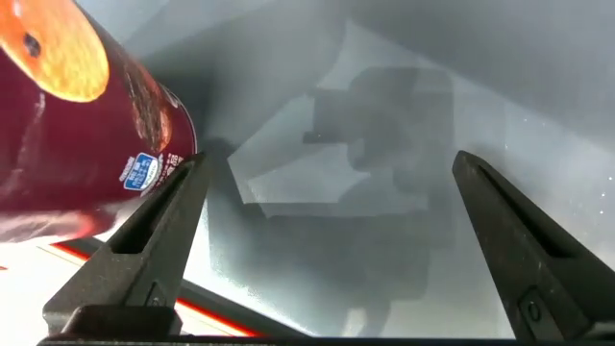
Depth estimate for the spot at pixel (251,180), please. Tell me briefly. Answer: Approximately 138mm.
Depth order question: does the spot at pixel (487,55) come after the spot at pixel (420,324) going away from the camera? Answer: yes
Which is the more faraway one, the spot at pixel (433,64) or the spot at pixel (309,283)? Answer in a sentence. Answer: It's the spot at pixel (433,64).
